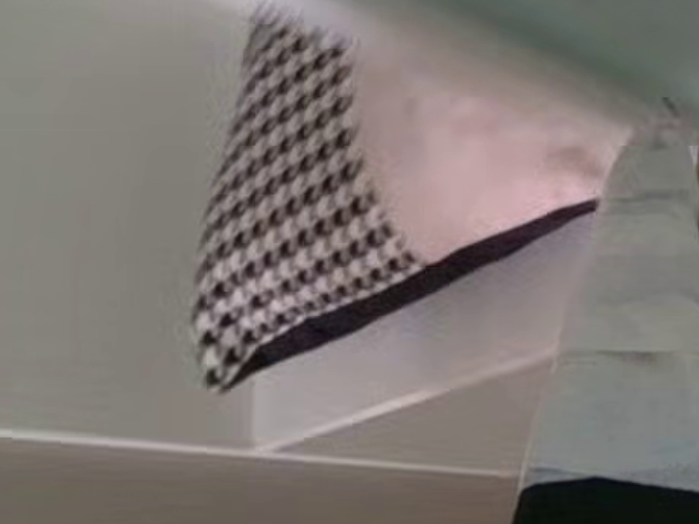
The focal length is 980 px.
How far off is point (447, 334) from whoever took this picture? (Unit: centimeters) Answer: 68.7 centimeters
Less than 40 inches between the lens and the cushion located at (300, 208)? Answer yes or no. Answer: yes
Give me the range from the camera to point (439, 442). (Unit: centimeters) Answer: 101.1 centimeters
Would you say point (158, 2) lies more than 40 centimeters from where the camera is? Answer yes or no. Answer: yes
